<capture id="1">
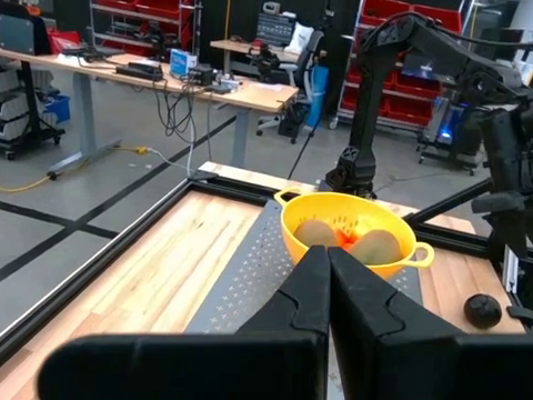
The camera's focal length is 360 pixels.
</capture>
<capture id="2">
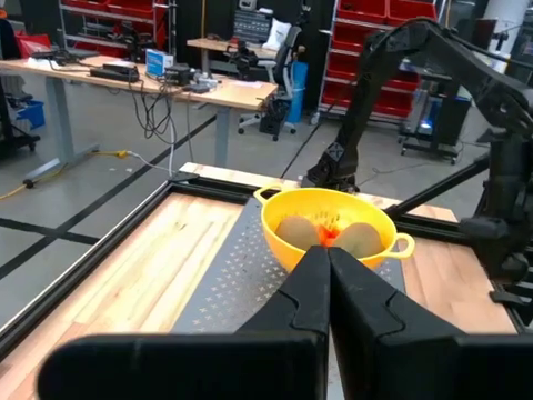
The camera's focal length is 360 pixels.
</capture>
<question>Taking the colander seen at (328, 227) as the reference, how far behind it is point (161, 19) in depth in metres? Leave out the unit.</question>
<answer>4.191</answer>
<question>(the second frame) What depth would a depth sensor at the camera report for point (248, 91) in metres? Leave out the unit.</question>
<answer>2.308</answer>
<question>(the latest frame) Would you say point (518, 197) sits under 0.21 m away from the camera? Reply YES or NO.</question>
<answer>NO</answer>
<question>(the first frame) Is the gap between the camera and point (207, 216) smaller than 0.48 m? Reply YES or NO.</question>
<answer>NO</answer>
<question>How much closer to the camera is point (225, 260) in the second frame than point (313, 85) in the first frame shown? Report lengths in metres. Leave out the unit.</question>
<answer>3.615</answer>
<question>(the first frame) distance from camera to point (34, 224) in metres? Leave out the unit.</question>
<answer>2.133</answer>
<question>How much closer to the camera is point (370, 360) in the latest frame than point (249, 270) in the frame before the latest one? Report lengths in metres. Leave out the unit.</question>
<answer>0.354</answer>
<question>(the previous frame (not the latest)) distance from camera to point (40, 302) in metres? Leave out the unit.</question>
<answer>0.523</answer>
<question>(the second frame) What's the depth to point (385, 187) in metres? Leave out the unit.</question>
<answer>3.090</answer>
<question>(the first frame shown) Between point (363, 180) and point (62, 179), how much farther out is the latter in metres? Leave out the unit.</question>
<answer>1.847</answer>
